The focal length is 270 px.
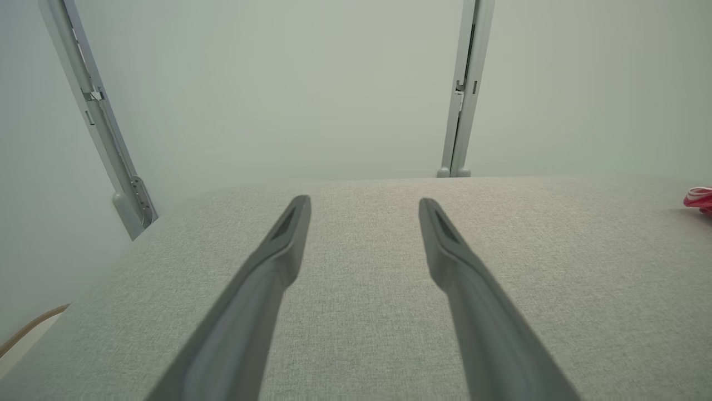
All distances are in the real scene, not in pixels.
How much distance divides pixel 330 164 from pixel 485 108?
489mm

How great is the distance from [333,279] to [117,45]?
0.857m

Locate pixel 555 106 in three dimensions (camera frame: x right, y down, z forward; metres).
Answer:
(0.586, -0.248, 0.781)

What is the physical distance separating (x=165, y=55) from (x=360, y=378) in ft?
2.834

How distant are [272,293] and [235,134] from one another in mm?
832

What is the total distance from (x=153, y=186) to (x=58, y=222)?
1.097 feet

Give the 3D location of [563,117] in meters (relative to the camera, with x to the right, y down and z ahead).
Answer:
(0.623, -0.219, 0.797)

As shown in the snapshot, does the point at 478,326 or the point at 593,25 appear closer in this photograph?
the point at 478,326

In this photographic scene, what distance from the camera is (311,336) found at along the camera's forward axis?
0.765 feet

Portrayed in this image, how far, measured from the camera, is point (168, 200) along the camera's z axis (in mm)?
905

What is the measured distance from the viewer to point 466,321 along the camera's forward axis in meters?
0.067

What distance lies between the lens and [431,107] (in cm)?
78.4

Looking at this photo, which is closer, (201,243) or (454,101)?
(201,243)

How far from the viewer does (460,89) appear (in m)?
0.763

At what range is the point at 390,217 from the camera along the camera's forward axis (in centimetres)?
38.2

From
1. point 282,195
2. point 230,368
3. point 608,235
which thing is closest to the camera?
point 230,368

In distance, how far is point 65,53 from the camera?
0.629 m

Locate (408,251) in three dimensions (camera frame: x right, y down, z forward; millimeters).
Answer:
(61, 71, 318)

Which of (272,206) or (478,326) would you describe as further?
(272,206)

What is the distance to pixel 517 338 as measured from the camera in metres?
0.057

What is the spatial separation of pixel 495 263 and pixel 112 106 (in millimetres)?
1021

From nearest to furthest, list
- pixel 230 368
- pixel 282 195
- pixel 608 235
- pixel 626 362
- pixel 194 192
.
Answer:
pixel 230 368, pixel 626 362, pixel 608 235, pixel 282 195, pixel 194 192

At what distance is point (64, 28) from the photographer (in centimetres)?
61.9
